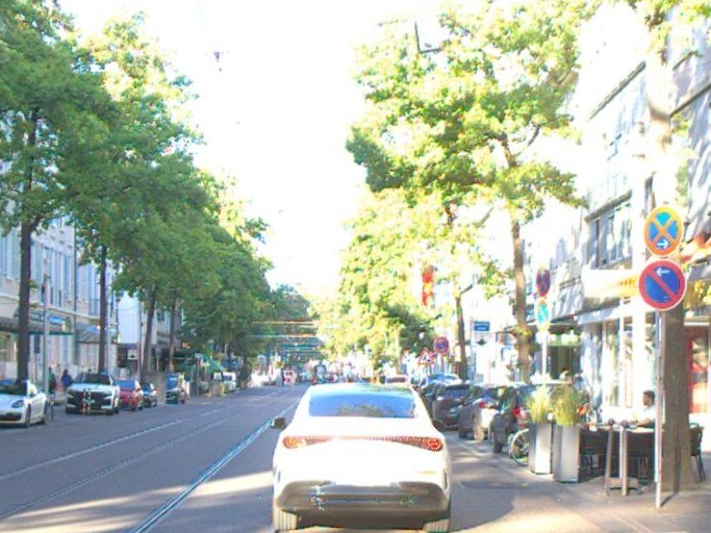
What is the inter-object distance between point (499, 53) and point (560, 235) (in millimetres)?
21615

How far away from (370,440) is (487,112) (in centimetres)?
2454

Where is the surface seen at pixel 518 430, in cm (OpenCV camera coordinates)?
(308, 295, 3163)

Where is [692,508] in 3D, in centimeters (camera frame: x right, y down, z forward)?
(394, 269, 1954)

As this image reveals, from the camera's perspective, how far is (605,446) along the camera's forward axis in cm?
2599

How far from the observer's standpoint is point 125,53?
59650mm

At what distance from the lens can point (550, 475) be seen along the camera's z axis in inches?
1009

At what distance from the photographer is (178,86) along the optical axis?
6066cm

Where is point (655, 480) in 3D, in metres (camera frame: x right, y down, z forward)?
(4.24, 2.89, 23.69)

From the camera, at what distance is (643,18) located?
23462mm

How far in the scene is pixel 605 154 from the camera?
51816mm

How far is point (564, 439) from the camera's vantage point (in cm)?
2536

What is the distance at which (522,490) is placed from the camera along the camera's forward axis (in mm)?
22827

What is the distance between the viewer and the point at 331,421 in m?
16.3
